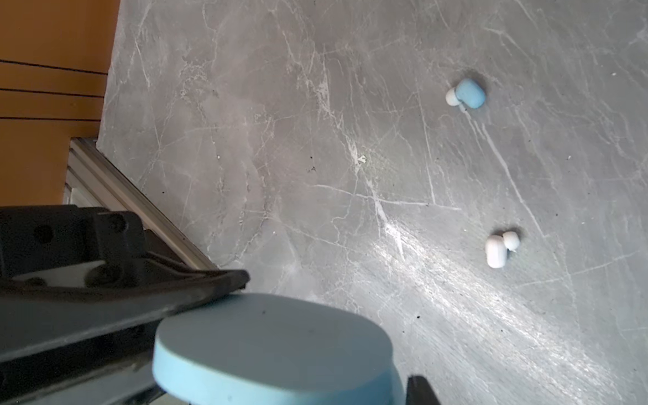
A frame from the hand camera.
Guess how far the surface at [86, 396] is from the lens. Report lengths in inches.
Approx. 4.0 inches.
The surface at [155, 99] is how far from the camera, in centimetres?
Approx. 47.4 centimetres.
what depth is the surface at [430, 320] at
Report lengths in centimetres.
Approx. 30.1 centimetres.
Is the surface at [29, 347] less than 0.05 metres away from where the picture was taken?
No.
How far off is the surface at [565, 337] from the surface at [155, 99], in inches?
Approx. 19.0 inches.
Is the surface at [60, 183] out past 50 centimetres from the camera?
Yes.
